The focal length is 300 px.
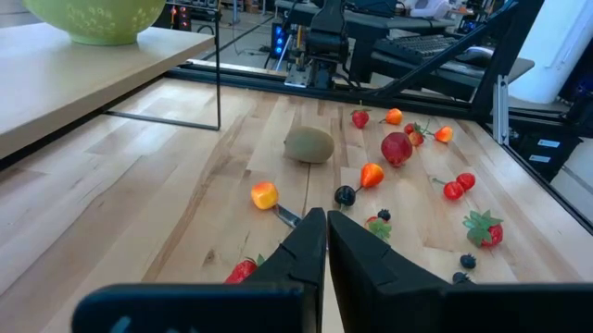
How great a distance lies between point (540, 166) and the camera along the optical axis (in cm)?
72.2

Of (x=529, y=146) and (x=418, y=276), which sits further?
(x=529, y=146)

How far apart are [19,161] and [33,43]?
16.1 cm

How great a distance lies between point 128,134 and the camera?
17.81 inches

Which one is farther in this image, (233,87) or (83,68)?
(233,87)

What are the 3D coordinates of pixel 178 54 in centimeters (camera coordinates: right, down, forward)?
(-13.1, -12.5, 32.3)

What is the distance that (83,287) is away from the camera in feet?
0.789

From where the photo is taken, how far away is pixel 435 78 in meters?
0.783

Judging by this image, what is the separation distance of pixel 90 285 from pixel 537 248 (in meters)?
0.457

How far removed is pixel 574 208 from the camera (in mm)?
420

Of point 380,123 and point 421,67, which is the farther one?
point 421,67

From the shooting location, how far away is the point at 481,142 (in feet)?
1.926

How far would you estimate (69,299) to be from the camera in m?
0.231

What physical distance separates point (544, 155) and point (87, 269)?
903 mm

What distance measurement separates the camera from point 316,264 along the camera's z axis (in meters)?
0.067

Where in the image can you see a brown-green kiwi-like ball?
(308, 145)

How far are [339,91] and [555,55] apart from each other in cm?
313.2

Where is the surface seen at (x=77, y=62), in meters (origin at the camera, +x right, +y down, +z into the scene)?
(-0.192, -0.093, 0.257)
